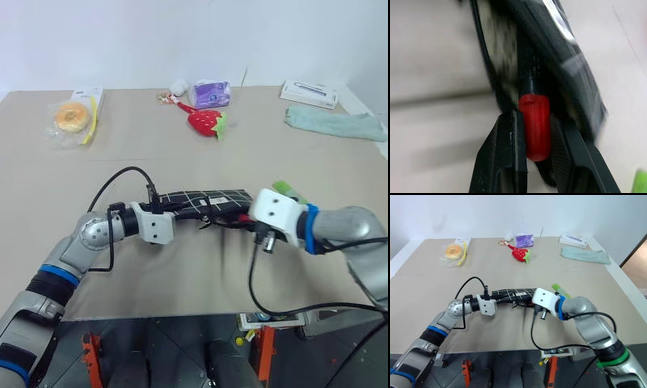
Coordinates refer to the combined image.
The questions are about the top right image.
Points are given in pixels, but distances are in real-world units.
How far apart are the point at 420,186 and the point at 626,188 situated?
18.1 cm

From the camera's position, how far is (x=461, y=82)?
0.127 metres

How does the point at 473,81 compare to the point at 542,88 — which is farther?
the point at 473,81

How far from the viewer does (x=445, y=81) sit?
0.122 metres

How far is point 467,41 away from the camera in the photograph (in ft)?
0.453

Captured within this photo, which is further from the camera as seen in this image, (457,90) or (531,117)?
(457,90)

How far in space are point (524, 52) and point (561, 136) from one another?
0.051m

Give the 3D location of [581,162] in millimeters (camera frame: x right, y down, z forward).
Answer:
(22, 24, 61)

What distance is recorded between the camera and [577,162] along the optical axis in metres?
0.060

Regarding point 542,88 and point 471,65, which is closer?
point 542,88

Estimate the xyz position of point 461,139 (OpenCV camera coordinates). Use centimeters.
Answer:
(-3.9, 2.9, 11.4)

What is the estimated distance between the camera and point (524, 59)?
0.316 feet

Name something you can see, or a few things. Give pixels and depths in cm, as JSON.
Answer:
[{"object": "red marker", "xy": [534, 132], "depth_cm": 8.1}]

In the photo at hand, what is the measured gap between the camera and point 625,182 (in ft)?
0.552

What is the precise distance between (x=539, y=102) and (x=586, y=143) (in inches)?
1.12

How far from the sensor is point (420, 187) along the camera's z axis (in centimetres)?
9.7

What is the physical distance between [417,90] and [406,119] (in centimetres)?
2.0

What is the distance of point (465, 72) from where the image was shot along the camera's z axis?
0.131 m
